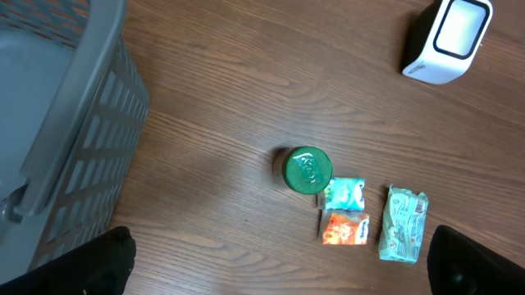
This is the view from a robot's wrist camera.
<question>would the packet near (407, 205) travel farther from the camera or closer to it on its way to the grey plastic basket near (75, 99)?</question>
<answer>closer</answer>
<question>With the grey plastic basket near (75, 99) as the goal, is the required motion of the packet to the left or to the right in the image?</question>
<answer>left</answer>
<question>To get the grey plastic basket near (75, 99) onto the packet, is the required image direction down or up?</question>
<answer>down</answer>
